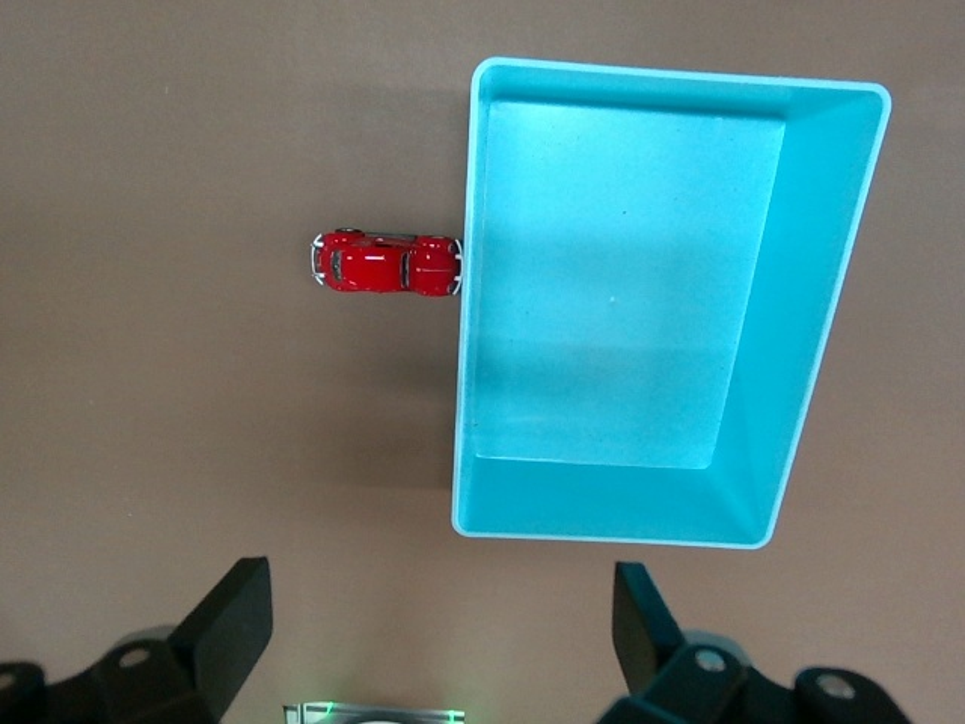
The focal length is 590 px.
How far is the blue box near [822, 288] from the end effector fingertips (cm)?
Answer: 33.5 cm away.
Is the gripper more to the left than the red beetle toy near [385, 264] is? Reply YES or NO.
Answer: NO
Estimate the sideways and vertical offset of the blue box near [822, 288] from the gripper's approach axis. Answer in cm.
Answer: To center the blue box near [822, 288] on the tool axis, the gripper moves 23.4 cm to the right and 8.4 cm up.
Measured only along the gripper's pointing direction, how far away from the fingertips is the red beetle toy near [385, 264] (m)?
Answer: Roughly 0.279 m.
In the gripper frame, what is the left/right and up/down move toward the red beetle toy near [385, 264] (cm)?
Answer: The gripper should go 6.1 cm to the left and 10.1 cm up.
